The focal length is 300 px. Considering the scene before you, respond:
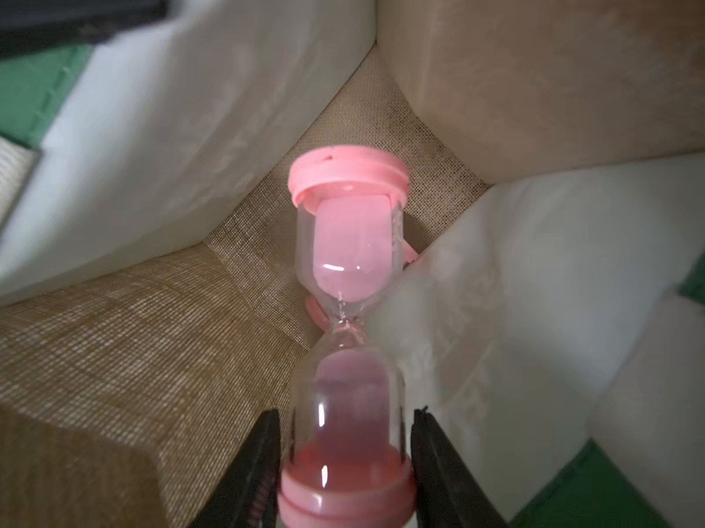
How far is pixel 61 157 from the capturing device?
71mm

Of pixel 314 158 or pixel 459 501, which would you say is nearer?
pixel 459 501

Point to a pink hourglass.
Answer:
[347,256]

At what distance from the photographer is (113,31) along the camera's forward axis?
6.2 cm

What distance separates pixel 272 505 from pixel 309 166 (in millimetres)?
90

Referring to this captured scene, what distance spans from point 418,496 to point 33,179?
0.123 m

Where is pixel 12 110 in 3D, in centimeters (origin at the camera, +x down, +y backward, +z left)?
(-3.2, -6.4, 7.6)

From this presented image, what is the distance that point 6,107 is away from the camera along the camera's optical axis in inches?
2.50

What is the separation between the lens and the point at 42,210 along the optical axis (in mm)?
75

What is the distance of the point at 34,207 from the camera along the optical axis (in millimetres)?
74

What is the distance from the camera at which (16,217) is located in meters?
0.073

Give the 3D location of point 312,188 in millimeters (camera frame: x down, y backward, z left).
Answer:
(-20, -84, 11)

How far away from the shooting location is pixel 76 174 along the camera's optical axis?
0.075 m

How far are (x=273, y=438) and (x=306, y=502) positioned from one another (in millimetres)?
21

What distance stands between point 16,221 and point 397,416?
109 mm

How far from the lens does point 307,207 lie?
8.7 cm
